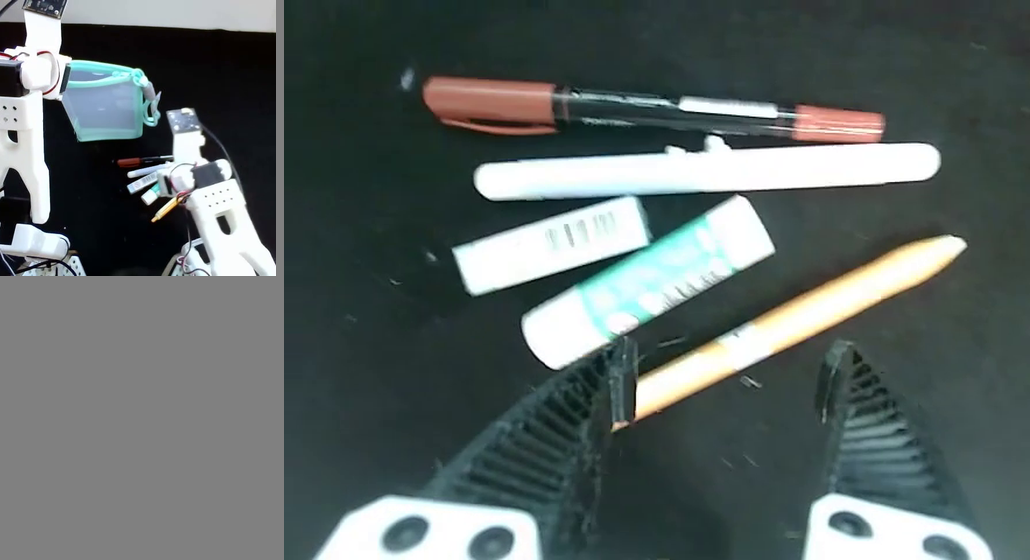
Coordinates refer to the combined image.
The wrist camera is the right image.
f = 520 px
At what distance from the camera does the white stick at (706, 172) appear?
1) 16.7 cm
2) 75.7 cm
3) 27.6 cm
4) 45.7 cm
1) 16.7 cm

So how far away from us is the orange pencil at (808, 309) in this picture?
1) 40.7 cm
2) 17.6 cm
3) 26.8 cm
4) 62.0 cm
2) 17.6 cm

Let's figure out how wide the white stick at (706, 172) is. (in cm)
1.2 cm.

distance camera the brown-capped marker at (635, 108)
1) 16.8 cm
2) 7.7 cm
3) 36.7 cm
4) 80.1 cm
1) 16.8 cm

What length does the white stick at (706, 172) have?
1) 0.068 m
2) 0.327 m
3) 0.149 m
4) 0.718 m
3) 0.149 m

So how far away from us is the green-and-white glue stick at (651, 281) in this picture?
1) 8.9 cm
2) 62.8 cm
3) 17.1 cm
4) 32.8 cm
3) 17.1 cm

